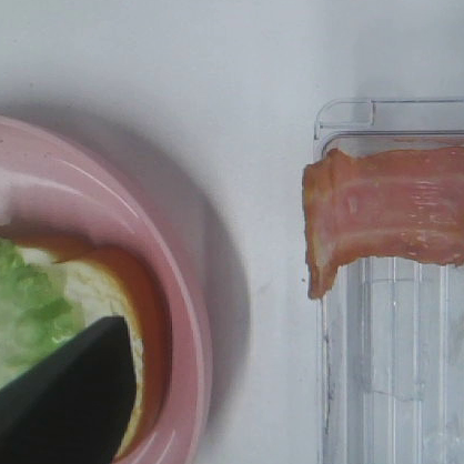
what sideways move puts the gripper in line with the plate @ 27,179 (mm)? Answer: My estimate is 129 millimetres left.
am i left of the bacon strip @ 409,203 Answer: yep
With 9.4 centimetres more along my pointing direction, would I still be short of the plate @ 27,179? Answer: yep
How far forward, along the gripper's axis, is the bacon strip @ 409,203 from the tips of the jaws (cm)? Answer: 11.6 centimetres or so.
